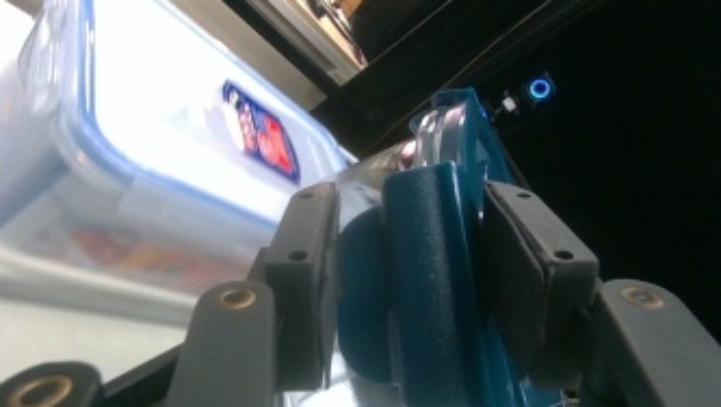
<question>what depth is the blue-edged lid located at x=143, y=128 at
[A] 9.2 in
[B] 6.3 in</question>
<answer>B</answer>
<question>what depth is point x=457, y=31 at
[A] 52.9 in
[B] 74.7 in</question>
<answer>A</answer>
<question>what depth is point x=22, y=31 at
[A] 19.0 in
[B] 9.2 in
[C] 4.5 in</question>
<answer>B</answer>
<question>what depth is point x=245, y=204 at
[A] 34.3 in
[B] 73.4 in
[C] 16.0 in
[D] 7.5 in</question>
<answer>D</answer>
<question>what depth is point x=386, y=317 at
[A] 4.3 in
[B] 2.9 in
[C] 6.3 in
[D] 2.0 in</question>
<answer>A</answer>
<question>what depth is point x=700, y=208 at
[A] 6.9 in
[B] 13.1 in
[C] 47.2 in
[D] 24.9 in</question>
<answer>C</answer>
